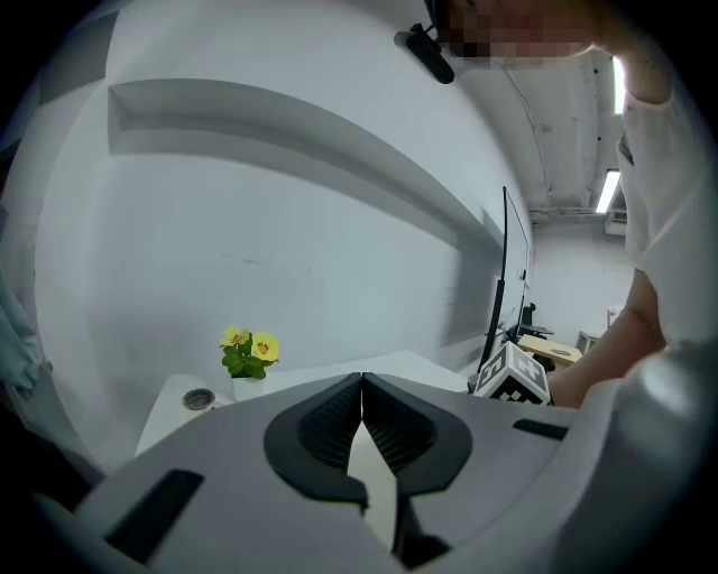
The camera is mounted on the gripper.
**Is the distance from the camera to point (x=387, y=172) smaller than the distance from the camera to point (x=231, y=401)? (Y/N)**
N

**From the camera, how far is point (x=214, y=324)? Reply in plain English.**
In camera coordinates, point (x=214, y=324) has a depth of 39.6 centimeters.

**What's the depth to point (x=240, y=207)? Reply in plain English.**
Looking through the camera, point (x=240, y=207) is about 40.2 centimeters away.

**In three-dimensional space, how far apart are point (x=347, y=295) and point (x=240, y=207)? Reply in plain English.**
Going straight from point (x=347, y=295) to point (x=240, y=207) covers 44.9 centimeters.

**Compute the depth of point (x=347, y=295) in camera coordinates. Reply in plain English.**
In this image, the depth of point (x=347, y=295) is roughly 61.8 centimeters.

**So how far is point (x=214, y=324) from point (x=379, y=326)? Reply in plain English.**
Point (x=379, y=326) lies at a distance from point (x=214, y=324) of about 60.4 centimeters.

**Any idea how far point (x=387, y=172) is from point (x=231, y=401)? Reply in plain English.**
The distance from point (x=387, y=172) to point (x=231, y=401) is 86.9 centimeters.

